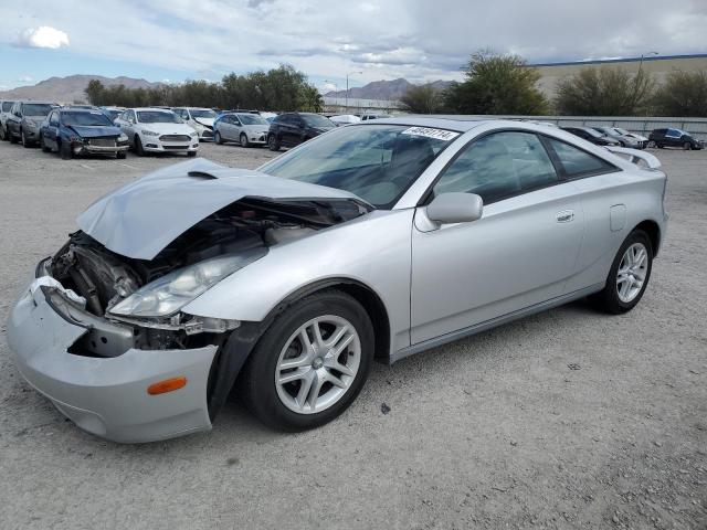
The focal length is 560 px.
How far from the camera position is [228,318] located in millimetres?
2324

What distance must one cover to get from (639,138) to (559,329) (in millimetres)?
35107

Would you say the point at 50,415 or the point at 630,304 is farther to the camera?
the point at 630,304

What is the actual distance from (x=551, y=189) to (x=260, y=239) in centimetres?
201

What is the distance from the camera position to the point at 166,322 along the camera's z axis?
7.63 feet

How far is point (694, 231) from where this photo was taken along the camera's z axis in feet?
25.6

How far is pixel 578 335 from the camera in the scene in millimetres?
4016

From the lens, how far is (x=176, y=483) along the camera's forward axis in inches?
93.0

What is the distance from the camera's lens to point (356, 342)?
2.79 m

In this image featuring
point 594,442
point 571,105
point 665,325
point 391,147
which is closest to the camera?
point 594,442

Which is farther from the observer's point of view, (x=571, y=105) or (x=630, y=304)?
(x=571, y=105)

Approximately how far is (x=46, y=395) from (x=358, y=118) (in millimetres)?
28947

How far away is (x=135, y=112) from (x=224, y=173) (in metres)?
17.8

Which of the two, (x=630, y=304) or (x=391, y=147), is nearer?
(x=391, y=147)

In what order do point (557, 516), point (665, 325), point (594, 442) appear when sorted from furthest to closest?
point (665, 325) → point (594, 442) → point (557, 516)

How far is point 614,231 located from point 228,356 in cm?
297

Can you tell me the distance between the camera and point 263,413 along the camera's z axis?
2551 mm

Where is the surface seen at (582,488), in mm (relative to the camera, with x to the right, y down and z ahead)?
(980, 956, 2395)

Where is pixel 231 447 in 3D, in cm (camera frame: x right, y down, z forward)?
(-57, 85, 261)

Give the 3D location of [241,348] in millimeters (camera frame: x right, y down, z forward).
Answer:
(-474, 352, 2367)

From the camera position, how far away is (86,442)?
261 cm

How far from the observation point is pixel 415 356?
3.62 metres

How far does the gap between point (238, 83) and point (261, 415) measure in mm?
76687
